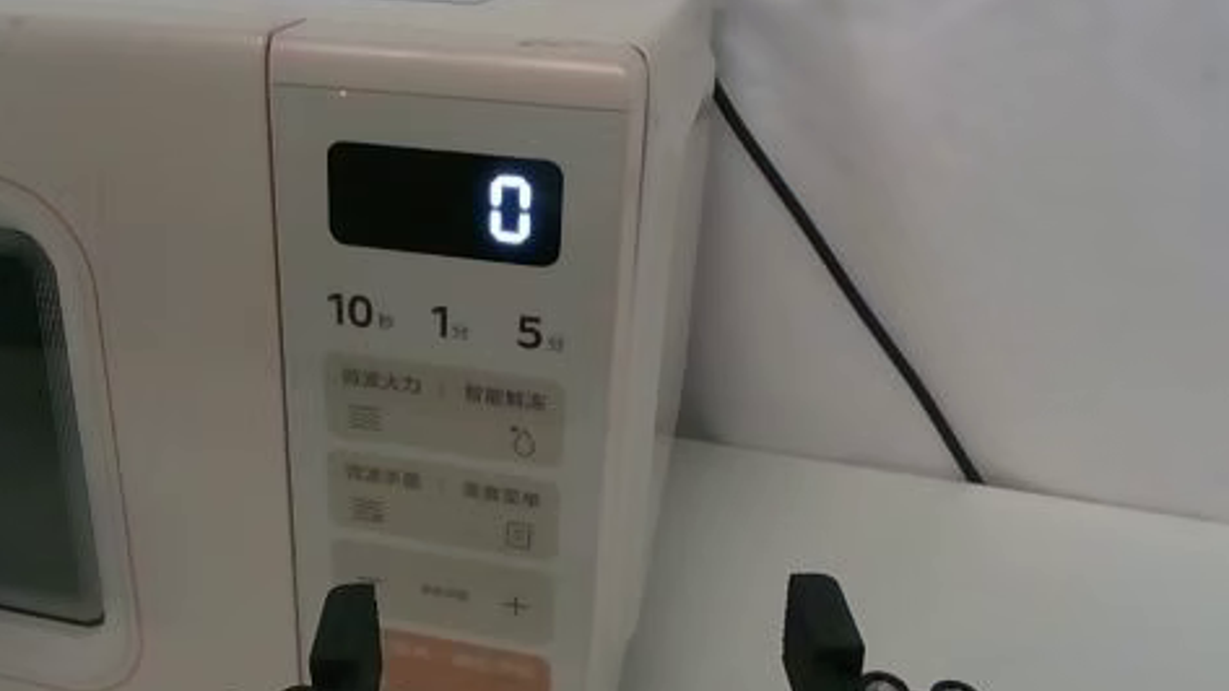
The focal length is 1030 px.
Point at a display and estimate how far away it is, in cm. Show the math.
Pixel: (445, 201)
Edge pixels: (329, 192), (562, 215)
Size in the image = √((562 - 329)² + (215 - 192)²) = 234 px
Actual size ≈ 5.2 cm
Distance from the camera = focal length × actual size / size in the image = 1030 × 5.2 / 234 = 22.9 cm
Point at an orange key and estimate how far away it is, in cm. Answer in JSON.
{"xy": [461, 687], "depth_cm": 26.7}
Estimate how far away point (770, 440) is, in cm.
55.3
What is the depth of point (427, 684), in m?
0.269
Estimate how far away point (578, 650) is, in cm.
25.5
